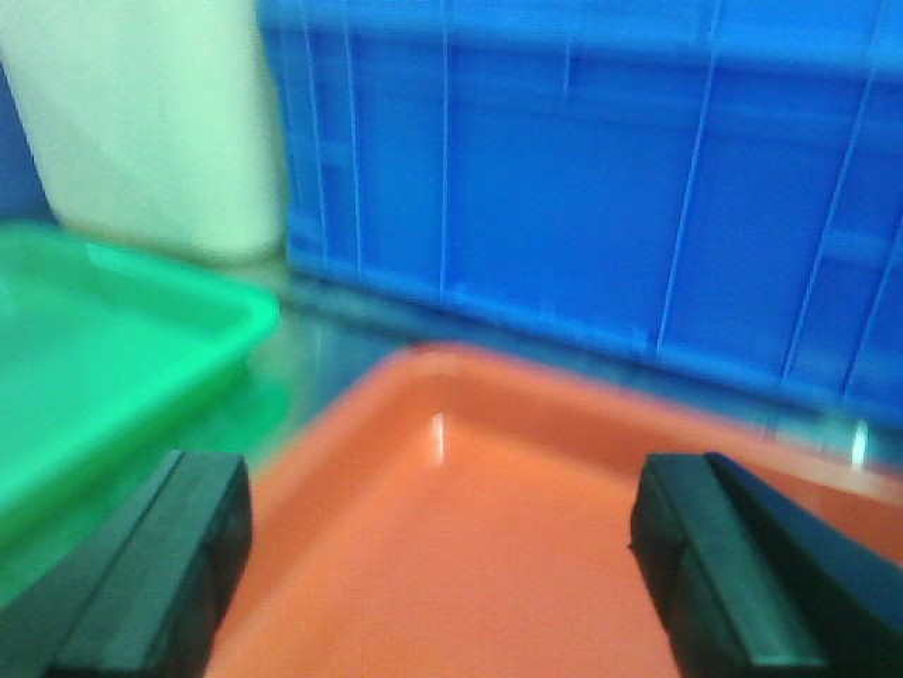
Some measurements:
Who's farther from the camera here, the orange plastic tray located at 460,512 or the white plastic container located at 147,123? the white plastic container
